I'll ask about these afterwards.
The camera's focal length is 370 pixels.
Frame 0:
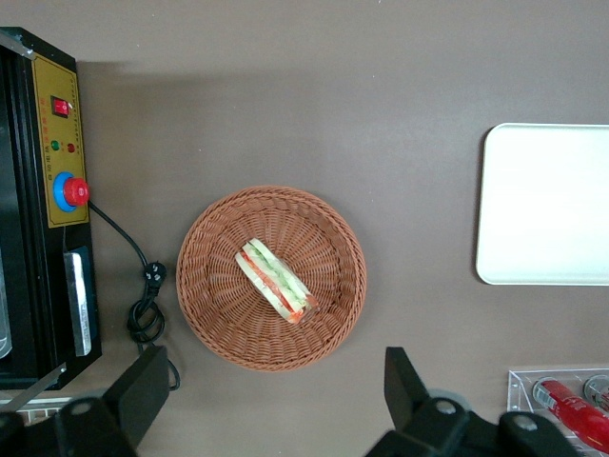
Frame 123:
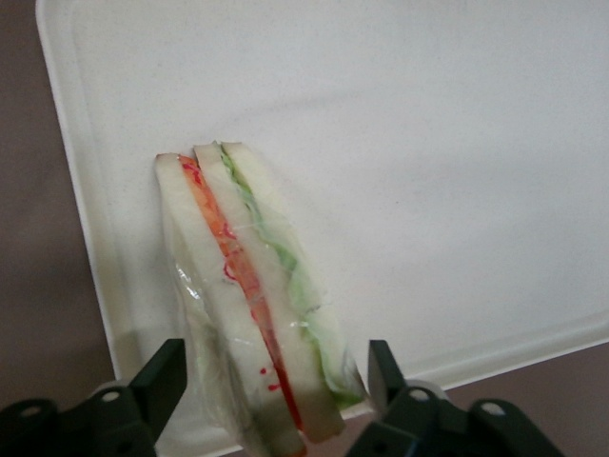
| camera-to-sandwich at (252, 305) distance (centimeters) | 14 |
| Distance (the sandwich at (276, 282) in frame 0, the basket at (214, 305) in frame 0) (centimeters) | 15 |
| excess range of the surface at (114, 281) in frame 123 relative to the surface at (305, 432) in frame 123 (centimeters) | 7 |
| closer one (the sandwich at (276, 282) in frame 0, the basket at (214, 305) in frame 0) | sandwich |
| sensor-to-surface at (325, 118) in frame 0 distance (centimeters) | 59 |
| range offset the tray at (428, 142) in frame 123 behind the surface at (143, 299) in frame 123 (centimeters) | 3 |
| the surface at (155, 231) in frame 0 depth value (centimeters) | 61 |
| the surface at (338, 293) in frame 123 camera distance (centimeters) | 23 |
